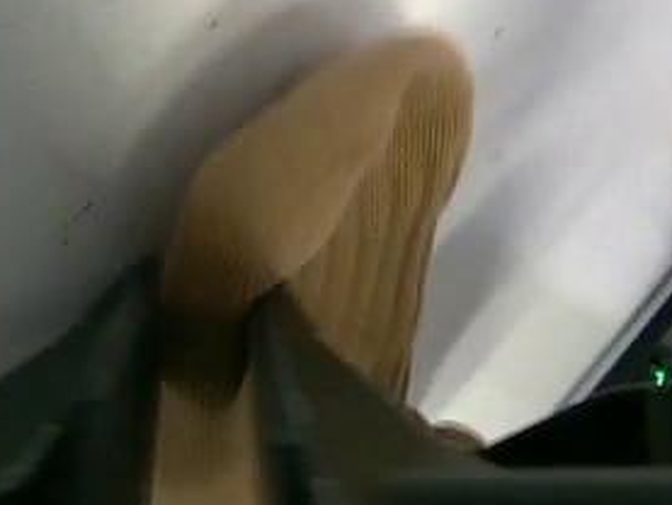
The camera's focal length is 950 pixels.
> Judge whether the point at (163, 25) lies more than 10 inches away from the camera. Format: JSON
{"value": false}
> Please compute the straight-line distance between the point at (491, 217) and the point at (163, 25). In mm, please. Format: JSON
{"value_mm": 154}
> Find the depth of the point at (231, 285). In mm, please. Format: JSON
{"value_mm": 141}
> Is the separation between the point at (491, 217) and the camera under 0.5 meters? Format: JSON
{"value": true}
